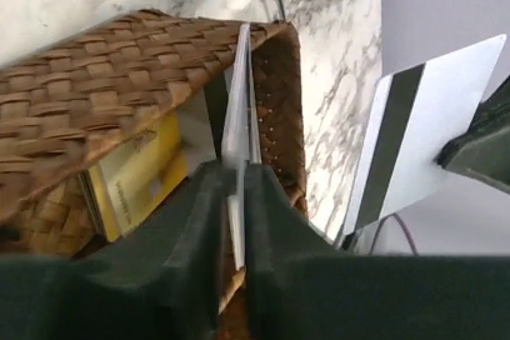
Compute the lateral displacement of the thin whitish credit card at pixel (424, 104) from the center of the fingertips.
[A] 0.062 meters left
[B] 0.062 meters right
[B]
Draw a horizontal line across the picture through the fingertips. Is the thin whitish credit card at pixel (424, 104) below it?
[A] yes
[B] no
[B]
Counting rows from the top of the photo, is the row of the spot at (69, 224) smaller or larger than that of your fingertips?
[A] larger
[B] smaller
[A]
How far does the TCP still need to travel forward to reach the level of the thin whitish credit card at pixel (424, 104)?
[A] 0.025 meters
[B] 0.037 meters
[A]
